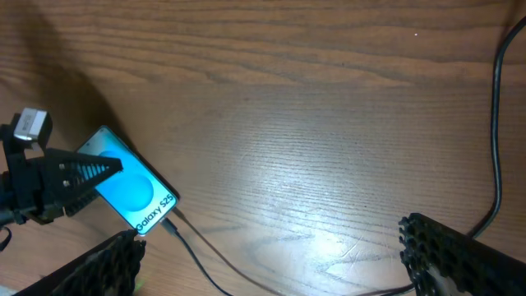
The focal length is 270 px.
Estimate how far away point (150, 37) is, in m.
0.304
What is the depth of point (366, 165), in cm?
27.5
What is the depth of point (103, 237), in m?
0.434
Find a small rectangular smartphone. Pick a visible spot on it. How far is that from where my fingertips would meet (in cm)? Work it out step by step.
Where the fingertips would meet: pixel (260, 244), depth ≈ 9.5 cm
Small rectangular smartphone: pixel (141, 196), depth ≈ 35.3 cm
Forward = object depth − fingertip depth = 35.3 − 9.5 = 25.8 cm
Right of the fingertips ≈ -15.8 cm
Down from the fingertips ≈ 3.2 cm
Total distance = √(forward² + right² + down²) = √(25.8² + (-15.8)² + 3.2²) = 30.4 cm
